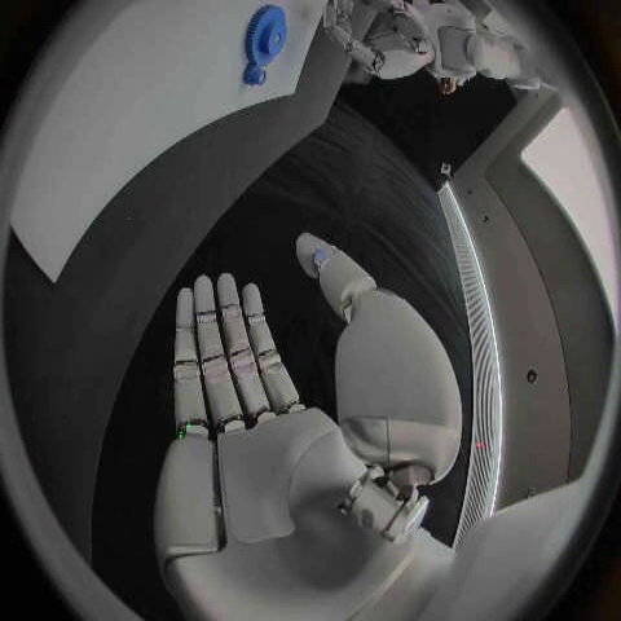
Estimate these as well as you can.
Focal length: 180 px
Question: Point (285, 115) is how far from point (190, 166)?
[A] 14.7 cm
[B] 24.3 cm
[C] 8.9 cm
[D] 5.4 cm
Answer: B

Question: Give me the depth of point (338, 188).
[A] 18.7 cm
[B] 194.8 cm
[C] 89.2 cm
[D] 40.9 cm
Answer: C

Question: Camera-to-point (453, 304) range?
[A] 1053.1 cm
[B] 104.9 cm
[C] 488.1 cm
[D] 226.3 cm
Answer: B

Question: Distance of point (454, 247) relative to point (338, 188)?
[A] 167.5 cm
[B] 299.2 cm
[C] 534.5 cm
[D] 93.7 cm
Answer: A

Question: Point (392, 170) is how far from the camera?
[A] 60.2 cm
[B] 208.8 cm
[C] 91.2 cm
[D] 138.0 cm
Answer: D

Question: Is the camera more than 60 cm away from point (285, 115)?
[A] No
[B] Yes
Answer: A

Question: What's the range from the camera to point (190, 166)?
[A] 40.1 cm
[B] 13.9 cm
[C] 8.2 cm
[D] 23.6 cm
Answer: B

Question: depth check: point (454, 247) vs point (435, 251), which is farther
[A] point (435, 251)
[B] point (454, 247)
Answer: B

